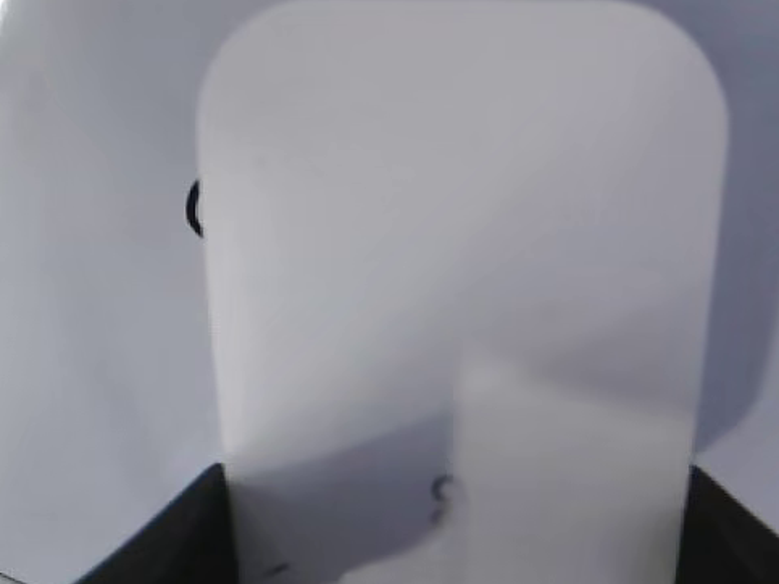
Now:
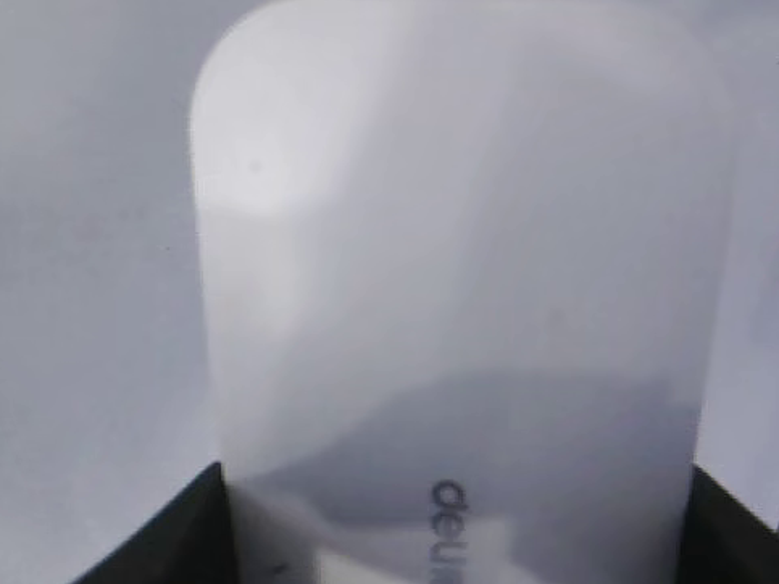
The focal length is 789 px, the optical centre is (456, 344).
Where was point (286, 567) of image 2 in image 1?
moved
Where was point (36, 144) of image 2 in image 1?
out of view
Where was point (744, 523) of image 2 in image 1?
on the gripper
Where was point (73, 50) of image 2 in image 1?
out of view
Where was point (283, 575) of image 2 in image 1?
moved
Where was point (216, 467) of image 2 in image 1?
on the gripper
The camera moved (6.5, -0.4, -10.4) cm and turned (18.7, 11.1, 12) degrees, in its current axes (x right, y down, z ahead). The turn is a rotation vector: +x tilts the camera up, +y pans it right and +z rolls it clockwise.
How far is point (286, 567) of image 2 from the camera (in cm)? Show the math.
Same point in image 1: it moved, so can't triangulate
Estimated depth ≈ 10.9 cm
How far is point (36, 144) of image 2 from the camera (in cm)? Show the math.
Same point in image 1: out of view, so can't triangulate
Estimated depth ≈ 25.2 cm
